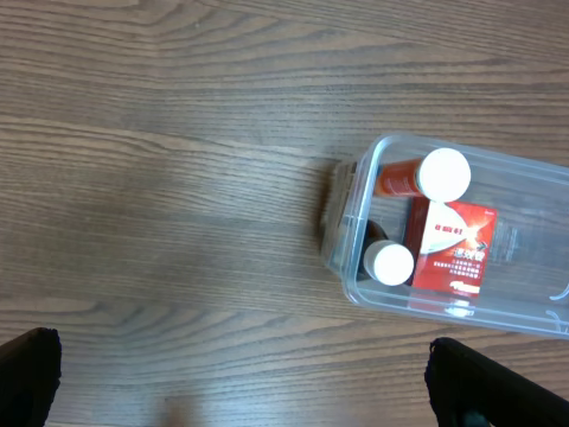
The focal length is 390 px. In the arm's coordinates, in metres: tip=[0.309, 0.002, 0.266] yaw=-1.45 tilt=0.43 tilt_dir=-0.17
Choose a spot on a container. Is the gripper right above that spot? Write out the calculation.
Container: pixel (532, 243)
Going straight down, the gripper lands at: (204, 235)
Gap right in the image ≈ 0.351 m
Gap up in the image ≈ -0.011 m
Image right, in the arm's axes = (cos(yaw), sin(yaw)) = (cos(-1.45), sin(-1.45)) = (0.121, -0.993)
Image up, in the arm's axes = (-sin(yaw), cos(yaw)) = (0.993, 0.121)
Move = gap right × image right + gap up × image up = 0.351 × (0.121, -0.993) + (-0.011) × (0.993, 0.121) = (0.032, -0.350) m
Goal = tip + move = (0.309, 0.002) + (0.032, -0.350) = (0.341, -0.348) m
Length of the move = √(0.032² + (-0.350)²) = 0.351 m
Lined up (within 0.02 m)? 0.351 ≥ 0.02, so no
